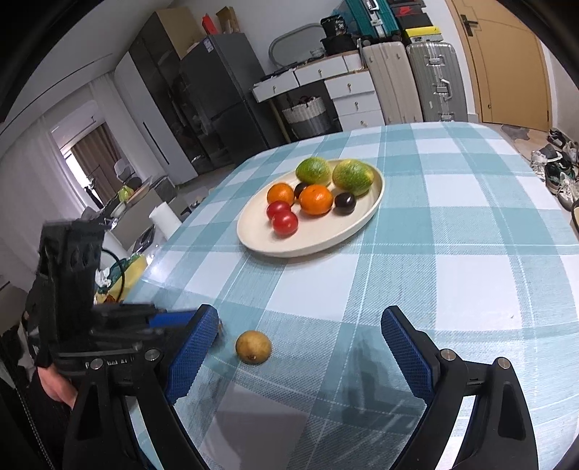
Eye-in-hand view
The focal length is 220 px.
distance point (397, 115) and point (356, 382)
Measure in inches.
69.3 inches.

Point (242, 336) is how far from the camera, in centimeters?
16.7 centimeters.

